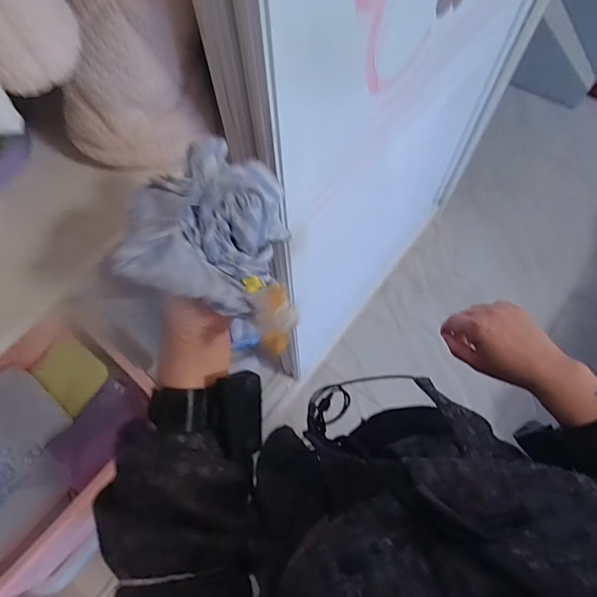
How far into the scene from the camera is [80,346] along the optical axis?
875mm

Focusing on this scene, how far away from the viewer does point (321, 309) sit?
135.2 centimetres

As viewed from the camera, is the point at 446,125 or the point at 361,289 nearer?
the point at 446,125

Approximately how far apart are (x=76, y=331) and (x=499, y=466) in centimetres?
84.2

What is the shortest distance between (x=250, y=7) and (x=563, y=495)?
1.215ft

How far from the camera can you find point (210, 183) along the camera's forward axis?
0.32m

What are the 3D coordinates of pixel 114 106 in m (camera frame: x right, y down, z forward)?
(-0.170, -0.177, 0.388)

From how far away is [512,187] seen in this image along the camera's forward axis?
1.79 metres

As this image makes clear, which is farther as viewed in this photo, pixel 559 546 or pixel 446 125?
pixel 446 125

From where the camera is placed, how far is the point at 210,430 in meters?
0.35

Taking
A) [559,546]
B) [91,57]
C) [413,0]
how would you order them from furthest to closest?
[413,0] > [91,57] > [559,546]

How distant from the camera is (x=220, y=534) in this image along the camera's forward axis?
32.9 cm

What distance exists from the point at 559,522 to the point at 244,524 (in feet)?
0.79

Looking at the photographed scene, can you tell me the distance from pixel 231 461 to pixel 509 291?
1.44 m

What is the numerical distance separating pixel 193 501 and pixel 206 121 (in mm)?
356

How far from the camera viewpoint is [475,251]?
1569 millimetres

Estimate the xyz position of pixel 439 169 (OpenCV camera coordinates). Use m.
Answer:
(0.443, -0.406, 1.327)

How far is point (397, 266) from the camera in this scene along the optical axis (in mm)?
1537

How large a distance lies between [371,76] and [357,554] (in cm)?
48.6

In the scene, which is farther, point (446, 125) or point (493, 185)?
point (493, 185)

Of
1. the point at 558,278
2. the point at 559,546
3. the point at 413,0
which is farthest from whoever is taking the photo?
the point at 558,278

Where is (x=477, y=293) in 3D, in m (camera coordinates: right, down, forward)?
(0.650, -0.019, 1.532)

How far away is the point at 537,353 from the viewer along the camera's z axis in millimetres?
409
